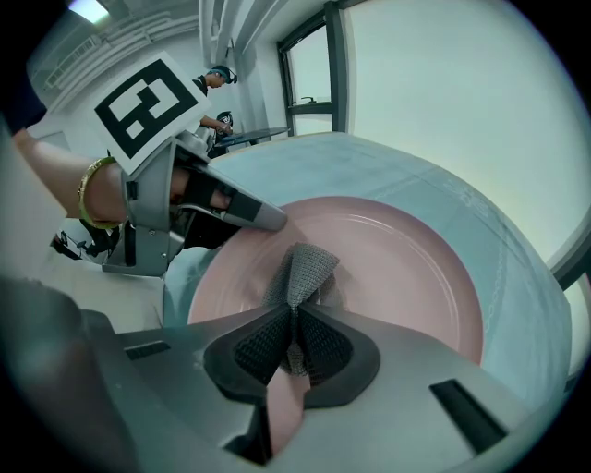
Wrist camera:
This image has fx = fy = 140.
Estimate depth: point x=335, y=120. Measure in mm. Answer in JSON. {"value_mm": 903}
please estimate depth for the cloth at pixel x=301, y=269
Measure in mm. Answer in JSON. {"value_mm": 114}
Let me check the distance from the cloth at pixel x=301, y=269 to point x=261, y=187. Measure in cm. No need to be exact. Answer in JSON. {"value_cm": 23}
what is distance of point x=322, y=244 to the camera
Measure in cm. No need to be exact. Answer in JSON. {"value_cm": 17}
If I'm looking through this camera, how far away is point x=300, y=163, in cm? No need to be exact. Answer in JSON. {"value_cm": 35}
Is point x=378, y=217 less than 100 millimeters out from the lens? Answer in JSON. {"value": false}
